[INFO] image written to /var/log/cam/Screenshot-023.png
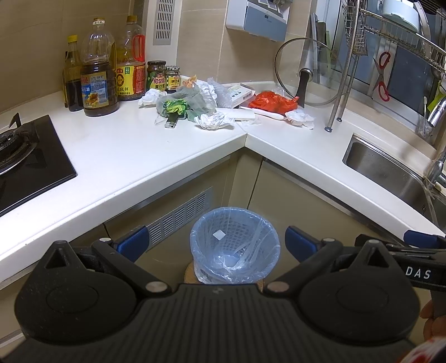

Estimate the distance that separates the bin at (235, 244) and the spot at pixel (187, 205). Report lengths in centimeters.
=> 26.8
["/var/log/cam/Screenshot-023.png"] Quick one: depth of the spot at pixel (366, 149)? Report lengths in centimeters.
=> 67.3
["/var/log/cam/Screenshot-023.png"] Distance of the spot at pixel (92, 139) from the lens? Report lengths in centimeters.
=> 39.6
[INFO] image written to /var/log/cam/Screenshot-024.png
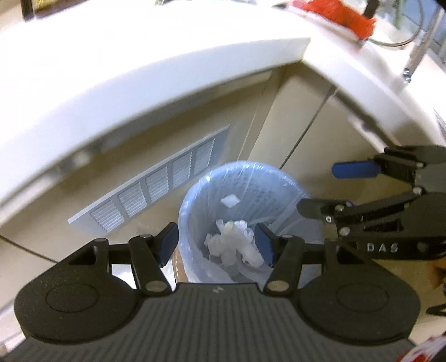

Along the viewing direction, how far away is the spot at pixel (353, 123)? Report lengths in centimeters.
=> 22.3
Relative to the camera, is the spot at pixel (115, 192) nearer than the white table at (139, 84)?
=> Nope
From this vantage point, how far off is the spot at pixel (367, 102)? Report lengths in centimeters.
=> 17.7
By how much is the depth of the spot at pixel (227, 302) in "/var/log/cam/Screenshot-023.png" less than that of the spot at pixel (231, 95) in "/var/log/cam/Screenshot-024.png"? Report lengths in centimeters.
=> 16.8
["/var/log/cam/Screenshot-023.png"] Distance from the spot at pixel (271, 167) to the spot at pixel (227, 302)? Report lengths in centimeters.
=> 48.2
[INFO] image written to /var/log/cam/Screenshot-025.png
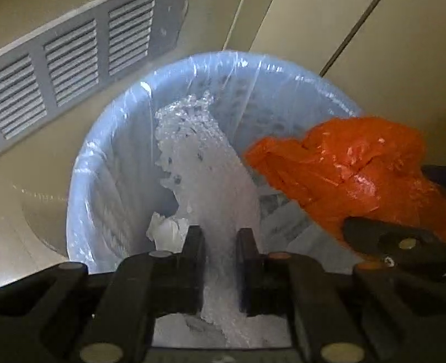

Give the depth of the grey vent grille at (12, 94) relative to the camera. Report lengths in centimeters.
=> 18.5
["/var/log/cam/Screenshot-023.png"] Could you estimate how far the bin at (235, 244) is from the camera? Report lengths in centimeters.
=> 66.7
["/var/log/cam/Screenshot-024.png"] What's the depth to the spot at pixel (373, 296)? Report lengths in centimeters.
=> 4.4
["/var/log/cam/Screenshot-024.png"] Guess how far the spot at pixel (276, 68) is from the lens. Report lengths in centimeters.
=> 23.9
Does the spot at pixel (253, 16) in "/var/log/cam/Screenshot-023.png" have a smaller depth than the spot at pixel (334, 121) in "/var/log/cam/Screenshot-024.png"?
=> Nope
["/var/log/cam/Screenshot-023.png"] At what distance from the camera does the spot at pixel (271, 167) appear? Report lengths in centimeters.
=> 51.3
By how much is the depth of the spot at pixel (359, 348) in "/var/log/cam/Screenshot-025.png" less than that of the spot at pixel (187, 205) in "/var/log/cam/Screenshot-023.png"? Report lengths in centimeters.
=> 42.8
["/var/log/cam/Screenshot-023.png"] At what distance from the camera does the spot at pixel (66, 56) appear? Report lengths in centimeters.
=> 41.4
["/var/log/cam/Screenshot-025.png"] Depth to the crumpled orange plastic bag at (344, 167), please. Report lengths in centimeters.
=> 19.4
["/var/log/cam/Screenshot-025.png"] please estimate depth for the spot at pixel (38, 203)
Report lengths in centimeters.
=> 31.1
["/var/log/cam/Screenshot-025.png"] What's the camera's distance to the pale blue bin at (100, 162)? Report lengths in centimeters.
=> 25.5
